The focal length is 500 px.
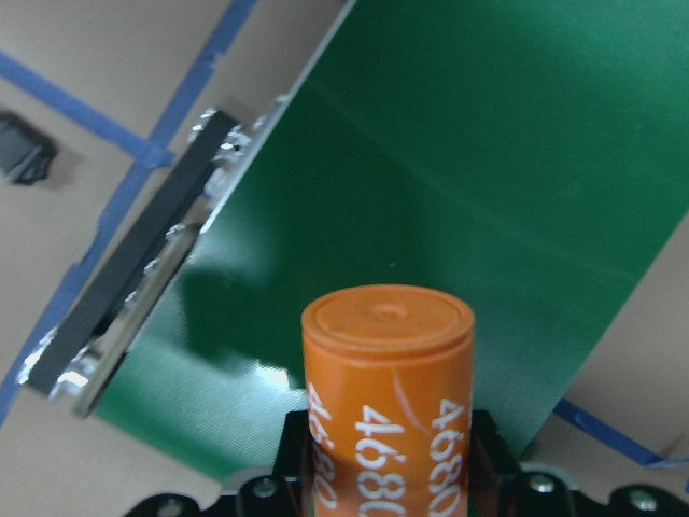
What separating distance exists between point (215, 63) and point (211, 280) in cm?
11.8

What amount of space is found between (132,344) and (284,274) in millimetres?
59

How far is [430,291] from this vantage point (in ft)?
0.503

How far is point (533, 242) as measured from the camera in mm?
186

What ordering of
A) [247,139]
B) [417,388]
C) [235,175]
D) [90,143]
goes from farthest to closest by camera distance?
1. [90,143]
2. [247,139]
3. [235,175]
4. [417,388]

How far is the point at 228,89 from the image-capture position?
23.8cm

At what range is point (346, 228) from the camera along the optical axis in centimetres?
17.9

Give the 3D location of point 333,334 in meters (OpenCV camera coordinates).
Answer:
(-0.004, 0.019, 0.127)

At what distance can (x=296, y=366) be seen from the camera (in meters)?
0.183

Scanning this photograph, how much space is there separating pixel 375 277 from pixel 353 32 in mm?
85

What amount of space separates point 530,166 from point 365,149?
0.061 m

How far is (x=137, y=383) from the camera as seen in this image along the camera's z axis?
17.9cm

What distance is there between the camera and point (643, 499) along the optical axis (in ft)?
0.331

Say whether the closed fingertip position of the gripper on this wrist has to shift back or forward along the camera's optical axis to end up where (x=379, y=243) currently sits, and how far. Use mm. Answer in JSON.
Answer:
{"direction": "forward", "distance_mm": 20}

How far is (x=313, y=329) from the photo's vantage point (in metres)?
0.131

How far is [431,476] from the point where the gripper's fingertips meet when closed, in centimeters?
3.3

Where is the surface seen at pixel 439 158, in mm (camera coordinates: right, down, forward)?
(33, -37, 179)

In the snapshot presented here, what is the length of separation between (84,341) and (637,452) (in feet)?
0.961

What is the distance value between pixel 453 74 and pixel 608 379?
198 millimetres

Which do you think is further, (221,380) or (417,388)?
(221,380)

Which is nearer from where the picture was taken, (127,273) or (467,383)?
(467,383)

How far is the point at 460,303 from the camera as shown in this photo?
145 mm

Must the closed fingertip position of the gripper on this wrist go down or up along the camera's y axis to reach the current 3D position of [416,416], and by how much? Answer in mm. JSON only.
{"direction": "up", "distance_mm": 19}

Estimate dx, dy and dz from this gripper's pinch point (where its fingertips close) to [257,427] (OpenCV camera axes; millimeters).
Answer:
(-46, 4, 24)

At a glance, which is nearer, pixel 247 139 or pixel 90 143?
pixel 247 139

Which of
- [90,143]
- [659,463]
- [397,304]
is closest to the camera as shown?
[397,304]

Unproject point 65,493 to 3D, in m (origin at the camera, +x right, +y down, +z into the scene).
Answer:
(-0.145, 0.120, 0.256)
